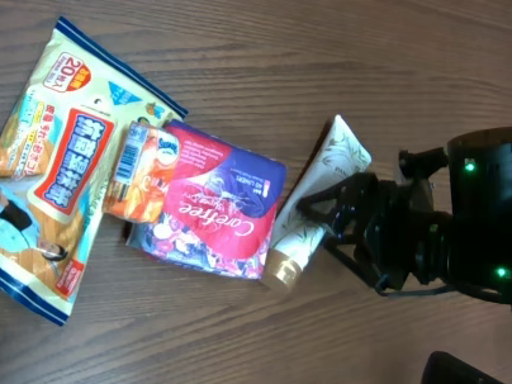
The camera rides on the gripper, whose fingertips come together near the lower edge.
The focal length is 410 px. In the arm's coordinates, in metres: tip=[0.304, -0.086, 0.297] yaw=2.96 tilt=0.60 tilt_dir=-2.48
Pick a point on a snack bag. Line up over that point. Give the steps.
Snack bag: at (15, 219)
Spot straight below the gripper: (63, 263)
Error right in the image ≈ -0.035 m
Error up in the image ≈ 0.033 m
Image right, in the arm's axes = (cos(yaw), sin(yaw)) = (cos(2.96), sin(2.96)) = (-0.984, 0.181)
Image up, in the arm's axes = (-sin(yaw), cos(yaw)) = (-0.181, -0.984)
Move = error right × image right + error up × image up = -0.035 × (-0.984, 0.181) + 0.033 × (-0.181, -0.984) = (0.028, -0.039) m
New position = tip + move = (0.304, -0.086) + (0.028, -0.039) = (0.332, -0.125) m
Distance to move = √(0.028² + (-0.039)²) = 0.048 m
Lined up before moving (within 0.02 m)? 0.048 ≥ 0.02, so no
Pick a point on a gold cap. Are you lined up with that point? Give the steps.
Gold cap: at (280, 274)
Spot straight below the gripper: (63, 263)
Error right in the image ≈ 0.212 m
Error up in the image ≈ -0.019 m
Image right, in the arm's axes = (cos(yaw), sin(yaw)) = (cos(2.96), sin(2.96)) = (-0.984, 0.181)
Image up, in the arm's axes = (-sin(yaw), cos(yaw)) = (-0.181, -0.984)
Move = error right × image right + error up × image up = 0.212 × (-0.984, 0.181) + (-0.019) × (-0.181, -0.984) = (-0.205, 0.057) m
New position = tip + move = (0.304, -0.086) + (-0.205, 0.057) = (0.099, -0.029) m
Distance to move = √((-0.205)² + 0.057²) = 0.213 m
Lined up (within 0.02 m)? 0.213 ≥ 0.02, so no
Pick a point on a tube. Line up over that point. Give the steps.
Tube: at (342, 159)
Spot straight below the gripper: (63, 263)
Error right in the image ≈ 0.309 m
Error up in the image ≈ 0.106 m
Image right, in the arm's axes = (cos(yaw), sin(yaw)) = (cos(2.96), sin(2.96)) = (-0.984, 0.181)
Image up, in the arm's axes = (-sin(yaw), cos(yaw)) = (-0.181, -0.984)
Move = error right × image right + error up × image up = 0.309 × (-0.984, 0.181) + 0.106 × (-0.181, -0.984) = (-0.323, -0.048) m
New position = tip + move = (0.304, -0.086) + (-0.323, -0.048) = (-0.019, -0.134) m
Distance to move = √((-0.323)² + (-0.048)²) = 0.327 m
Lined up before moving (within 0.02 m)? 0.327 ≥ 0.02, so no
